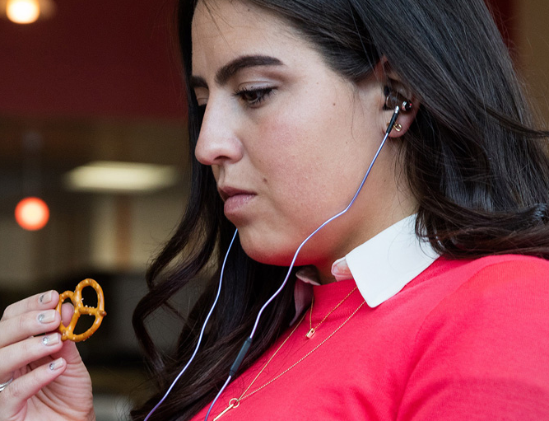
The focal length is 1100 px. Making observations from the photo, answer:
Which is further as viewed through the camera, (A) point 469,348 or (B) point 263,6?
(B) point 263,6

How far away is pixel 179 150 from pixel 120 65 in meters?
0.79

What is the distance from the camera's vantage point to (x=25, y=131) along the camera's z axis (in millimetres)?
5765

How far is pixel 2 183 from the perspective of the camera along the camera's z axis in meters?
7.31

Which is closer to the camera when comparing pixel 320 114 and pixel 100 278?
pixel 320 114

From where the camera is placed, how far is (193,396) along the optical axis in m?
1.13

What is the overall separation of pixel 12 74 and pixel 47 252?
3.07m

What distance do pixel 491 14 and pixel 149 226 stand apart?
6.88m

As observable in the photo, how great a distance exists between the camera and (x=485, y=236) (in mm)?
959

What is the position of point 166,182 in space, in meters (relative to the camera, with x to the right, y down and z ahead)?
(-0.73, -0.19, 7.49)

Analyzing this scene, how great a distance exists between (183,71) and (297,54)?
0.33 metres

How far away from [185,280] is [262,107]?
34cm

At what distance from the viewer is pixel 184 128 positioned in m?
5.78

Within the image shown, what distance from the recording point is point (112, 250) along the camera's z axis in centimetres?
777

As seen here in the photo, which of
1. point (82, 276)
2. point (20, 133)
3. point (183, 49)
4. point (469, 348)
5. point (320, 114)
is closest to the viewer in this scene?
point (469, 348)

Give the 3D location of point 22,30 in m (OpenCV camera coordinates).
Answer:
(-1.24, -0.89, 5.41)

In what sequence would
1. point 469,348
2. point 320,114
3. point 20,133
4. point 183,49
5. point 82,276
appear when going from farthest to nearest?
point 82,276 → point 20,133 → point 183,49 → point 320,114 → point 469,348

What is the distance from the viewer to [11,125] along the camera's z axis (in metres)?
5.63

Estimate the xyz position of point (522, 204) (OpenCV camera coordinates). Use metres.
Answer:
(0.22, 0.00, 1.01)

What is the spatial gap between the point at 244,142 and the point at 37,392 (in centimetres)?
31

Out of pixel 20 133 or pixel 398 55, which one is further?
pixel 20 133

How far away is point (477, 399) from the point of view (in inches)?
29.0

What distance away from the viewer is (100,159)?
6.48m
